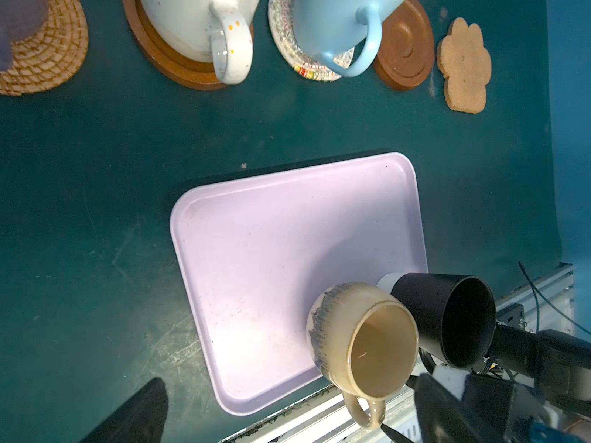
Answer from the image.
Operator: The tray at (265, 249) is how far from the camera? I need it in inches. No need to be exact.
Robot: About 10 inches
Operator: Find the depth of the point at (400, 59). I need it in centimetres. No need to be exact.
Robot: About 34 centimetres
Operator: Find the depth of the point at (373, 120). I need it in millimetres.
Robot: About 331 millimetres
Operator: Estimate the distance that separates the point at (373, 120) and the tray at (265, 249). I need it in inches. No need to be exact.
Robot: About 8 inches
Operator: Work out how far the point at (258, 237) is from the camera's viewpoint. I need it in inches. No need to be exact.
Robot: About 10 inches
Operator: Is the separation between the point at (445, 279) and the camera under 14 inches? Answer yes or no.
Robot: Yes
